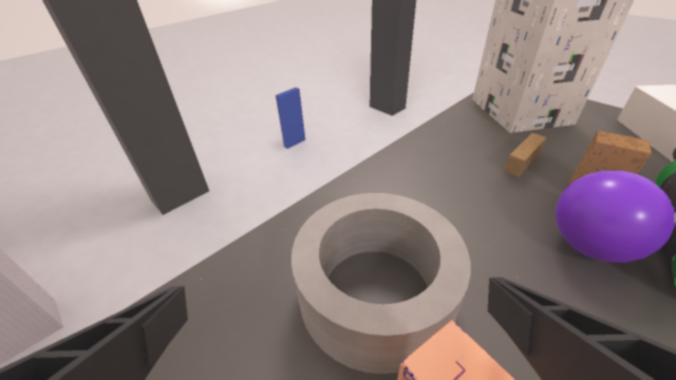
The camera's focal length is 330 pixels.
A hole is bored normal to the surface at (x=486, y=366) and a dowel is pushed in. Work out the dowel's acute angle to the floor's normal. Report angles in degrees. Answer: 0°
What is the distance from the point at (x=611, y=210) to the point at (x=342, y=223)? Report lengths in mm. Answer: 178 millimetres
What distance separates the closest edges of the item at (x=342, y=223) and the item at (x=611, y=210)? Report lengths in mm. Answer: 90 millimetres
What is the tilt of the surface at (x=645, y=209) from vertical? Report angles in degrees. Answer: 52°
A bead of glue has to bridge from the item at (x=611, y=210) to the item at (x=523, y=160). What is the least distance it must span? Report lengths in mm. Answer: 60 millimetres
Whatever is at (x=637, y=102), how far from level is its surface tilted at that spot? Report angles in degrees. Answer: 90°
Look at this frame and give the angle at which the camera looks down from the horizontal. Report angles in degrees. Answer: 40°
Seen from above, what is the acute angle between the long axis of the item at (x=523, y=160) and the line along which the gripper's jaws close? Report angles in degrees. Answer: 44°
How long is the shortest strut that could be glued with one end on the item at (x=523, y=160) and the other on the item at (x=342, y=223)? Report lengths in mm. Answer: 145 millimetres
